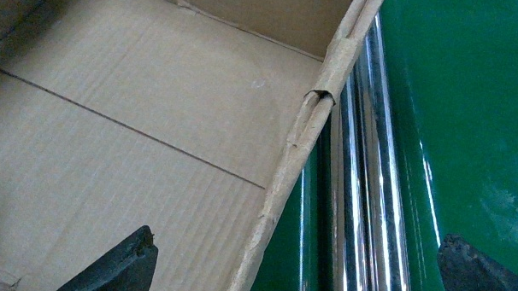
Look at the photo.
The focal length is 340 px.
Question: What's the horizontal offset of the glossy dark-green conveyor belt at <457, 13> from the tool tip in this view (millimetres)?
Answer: Right by 215 millimetres

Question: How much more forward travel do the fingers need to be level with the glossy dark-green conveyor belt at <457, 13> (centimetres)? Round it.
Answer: 37 centimetres

